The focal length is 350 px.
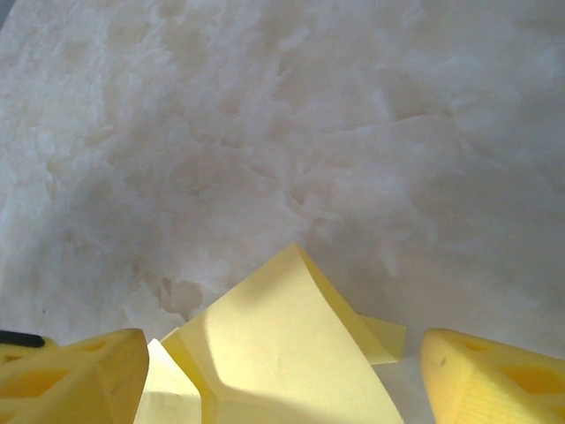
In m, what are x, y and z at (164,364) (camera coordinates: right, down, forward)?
(-0.069, 0.087, 0.202)

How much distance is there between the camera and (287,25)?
26.2cm

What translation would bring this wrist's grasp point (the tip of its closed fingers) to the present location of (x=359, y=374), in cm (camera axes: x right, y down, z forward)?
(3.4, 3.5, 6.0)

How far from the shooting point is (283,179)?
0.756ft

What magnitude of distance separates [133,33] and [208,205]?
0.225 meters

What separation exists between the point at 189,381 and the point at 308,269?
0.322 ft

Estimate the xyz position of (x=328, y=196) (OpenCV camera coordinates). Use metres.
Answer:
(0.028, -0.012, 0.213)

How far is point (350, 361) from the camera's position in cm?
15.6

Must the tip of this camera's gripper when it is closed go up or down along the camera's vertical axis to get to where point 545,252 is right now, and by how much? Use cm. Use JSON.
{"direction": "up", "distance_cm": 1.8}

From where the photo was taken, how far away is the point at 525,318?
0.513 feet

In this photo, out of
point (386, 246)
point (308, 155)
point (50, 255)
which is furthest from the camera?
point (50, 255)

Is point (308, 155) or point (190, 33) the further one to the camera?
point (190, 33)

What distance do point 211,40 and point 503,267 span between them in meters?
0.275

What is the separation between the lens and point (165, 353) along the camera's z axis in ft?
0.659

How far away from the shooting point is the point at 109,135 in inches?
12.84

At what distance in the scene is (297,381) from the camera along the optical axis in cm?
16.8

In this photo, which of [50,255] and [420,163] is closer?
[420,163]

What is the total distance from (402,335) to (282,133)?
14.7cm

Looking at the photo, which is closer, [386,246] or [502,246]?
[502,246]

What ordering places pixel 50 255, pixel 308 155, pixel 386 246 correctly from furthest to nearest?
pixel 50 255, pixel 308 155, pixel 386 246

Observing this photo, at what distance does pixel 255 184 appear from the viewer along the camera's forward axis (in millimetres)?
239

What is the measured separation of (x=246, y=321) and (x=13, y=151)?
15.24 inches

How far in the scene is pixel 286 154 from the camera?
0.234m

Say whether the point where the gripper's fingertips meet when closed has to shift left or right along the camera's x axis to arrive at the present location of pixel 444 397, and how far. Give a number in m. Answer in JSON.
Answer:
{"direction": "right", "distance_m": 0.038}

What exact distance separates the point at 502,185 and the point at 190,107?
0.759 ft

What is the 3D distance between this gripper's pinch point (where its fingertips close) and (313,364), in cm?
8.0

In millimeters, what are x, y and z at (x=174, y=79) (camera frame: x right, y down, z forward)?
(-95, -120, 304)
